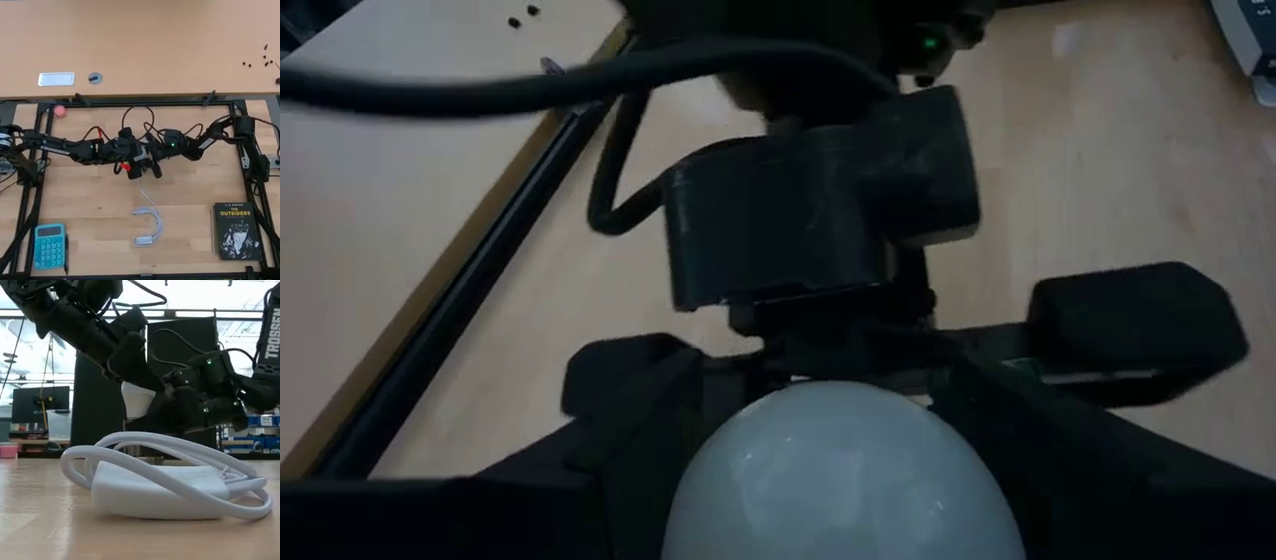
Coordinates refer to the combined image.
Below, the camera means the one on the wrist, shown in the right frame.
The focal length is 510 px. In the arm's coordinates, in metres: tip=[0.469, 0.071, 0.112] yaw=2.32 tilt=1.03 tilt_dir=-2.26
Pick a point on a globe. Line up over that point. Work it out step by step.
Globe: at (840, 477)
Going straight down, the gripper lands at: (873, 508)
Offset right in the image ≈ 0.003 m
Offset up in the image ≈ -0.030 m, ignoring height (the point only appears above the landing spot because of the viewpoint)
Image right, in the arm's axes = (cos(yaw), sin(yaw)) = (cos(2.32), sin(2.32)) = (-0.681, 0.732)
Image up, in the arm's axes = (-sin(yaw), cos(yaw)) = (-0.732, -0.681)
Move = offset right × image right + offset up × image up = 0.003 × (-0.681, 0.732) + (-0.030) × (-0.732, -0.681) = (0.020, 0.023) m
Target = tip + move = (0.469, 0.071) + (0.020, 0.023) = (0.489, 0.094) m
Distance to move = √(0.020² + 0.023²) = 0.030 m
Lined up before the move (within 0.02 m)? 0.030 ≥ 0.02, so no
